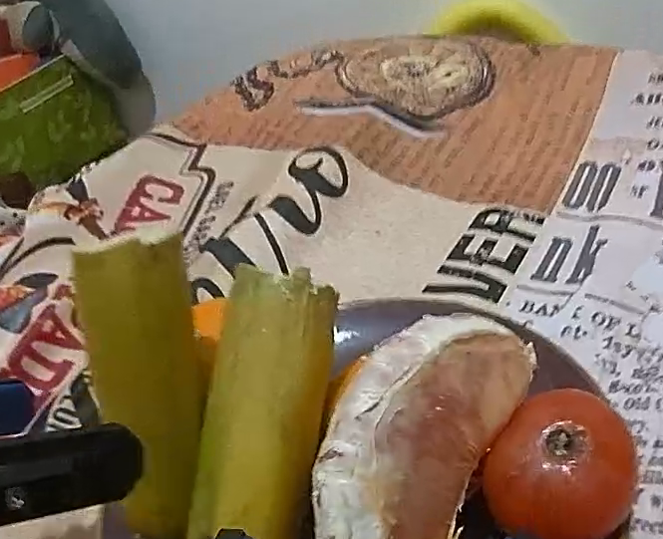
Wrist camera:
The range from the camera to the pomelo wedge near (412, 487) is 15 centimeters.
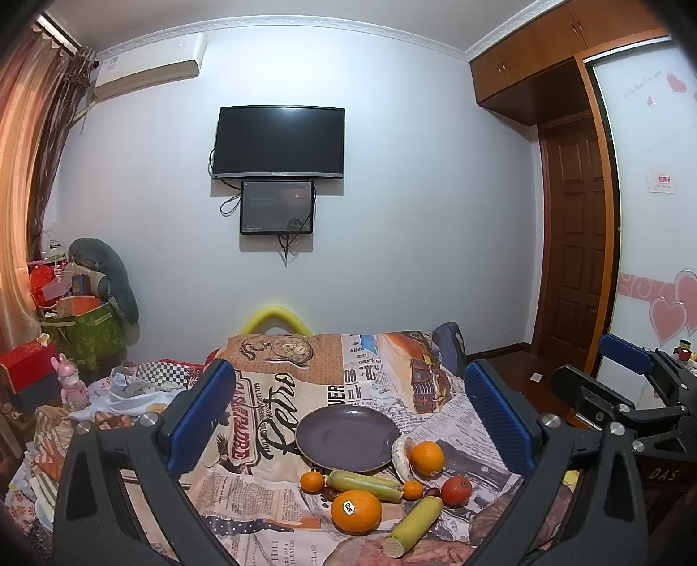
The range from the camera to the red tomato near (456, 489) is 29 centimeters.
